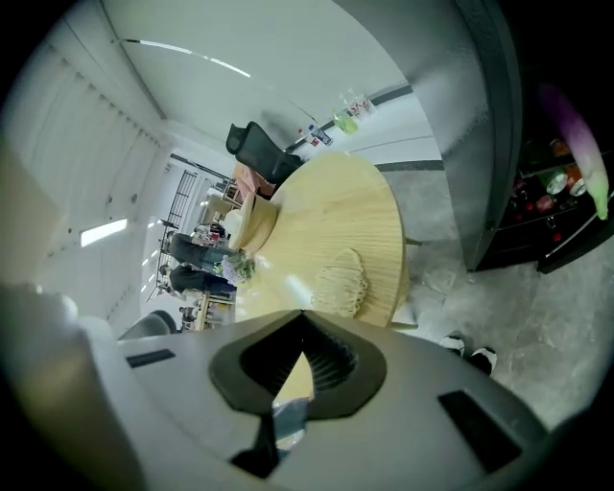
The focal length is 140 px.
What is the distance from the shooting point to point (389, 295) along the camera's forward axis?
12.6 cm

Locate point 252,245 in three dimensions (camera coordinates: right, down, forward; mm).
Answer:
(-169, 11, 448)

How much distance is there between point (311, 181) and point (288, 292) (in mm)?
260

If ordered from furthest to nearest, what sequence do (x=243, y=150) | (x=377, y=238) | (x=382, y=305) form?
(x=243, y=150)
(x=377, y=238)
(x=382, y=305)

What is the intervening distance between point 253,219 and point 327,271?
274mm

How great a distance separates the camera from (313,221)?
0.902 ft

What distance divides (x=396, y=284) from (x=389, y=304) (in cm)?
2.1

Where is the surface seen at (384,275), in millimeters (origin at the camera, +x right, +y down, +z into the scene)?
(83, 36, 138)

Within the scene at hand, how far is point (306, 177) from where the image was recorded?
1.207 ft

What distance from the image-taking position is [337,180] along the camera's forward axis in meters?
0.256

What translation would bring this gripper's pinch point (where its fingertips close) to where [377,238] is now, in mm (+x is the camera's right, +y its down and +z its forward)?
(92, -57, 52)

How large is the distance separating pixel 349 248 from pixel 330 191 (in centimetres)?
13.1

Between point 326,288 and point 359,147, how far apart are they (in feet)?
3.213

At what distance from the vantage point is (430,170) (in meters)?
0.657

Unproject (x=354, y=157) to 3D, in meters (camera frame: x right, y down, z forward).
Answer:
(0.091, -0.155, 0.236)

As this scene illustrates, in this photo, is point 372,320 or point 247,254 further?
point 247,254

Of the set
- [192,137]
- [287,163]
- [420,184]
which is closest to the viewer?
[420,184]

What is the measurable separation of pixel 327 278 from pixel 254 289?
0.925 feet

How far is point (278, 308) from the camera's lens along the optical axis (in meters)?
0.269

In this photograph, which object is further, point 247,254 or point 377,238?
point 247,254

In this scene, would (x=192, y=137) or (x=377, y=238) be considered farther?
(x=192, y=137)

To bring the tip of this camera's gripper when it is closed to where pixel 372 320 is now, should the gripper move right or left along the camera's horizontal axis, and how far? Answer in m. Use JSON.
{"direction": "right", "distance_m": 0.076}

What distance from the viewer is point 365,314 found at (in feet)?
0.457

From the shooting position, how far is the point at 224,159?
2296 millimetres

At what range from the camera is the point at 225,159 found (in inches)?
89.68

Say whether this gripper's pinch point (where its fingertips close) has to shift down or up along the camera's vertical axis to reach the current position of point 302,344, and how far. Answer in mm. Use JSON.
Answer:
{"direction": "down", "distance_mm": 28}

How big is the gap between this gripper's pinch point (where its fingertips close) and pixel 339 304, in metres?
0.078
